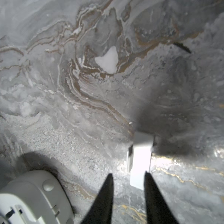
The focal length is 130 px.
Prompt: Find the offset of the small white cover at column 140, row 154 from the fingertip point, expressed in the gripper frame. Answer in centimetres.
Response: 0.9 right, then 0.1 up, then 2.4 forward

